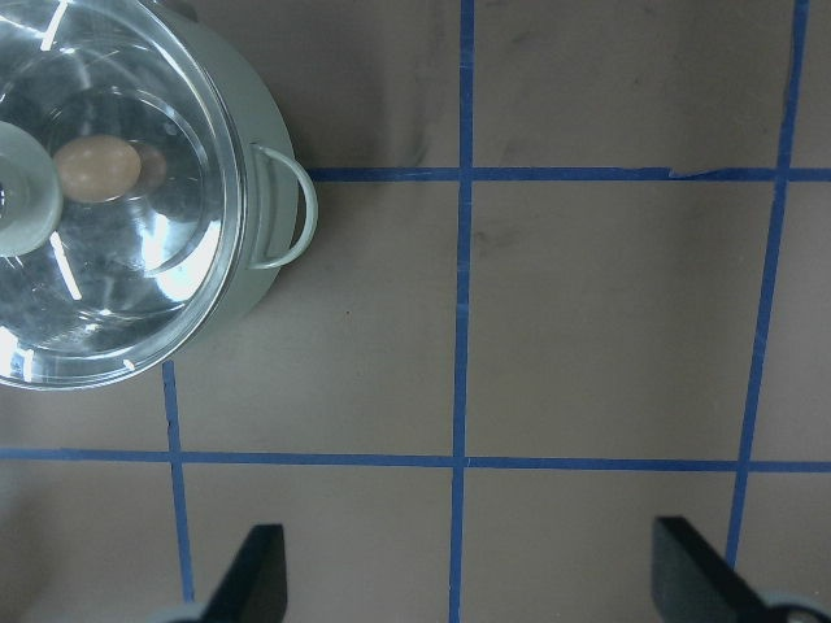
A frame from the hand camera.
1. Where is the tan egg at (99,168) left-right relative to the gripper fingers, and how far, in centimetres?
22.5 cm to the left.
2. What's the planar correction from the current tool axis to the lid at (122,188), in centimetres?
21.4 cm to the left, 11.8 cm up.
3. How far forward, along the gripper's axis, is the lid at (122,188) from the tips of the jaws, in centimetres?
Around 26.1 cm.
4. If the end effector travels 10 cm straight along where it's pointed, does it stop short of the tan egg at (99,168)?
Yep.
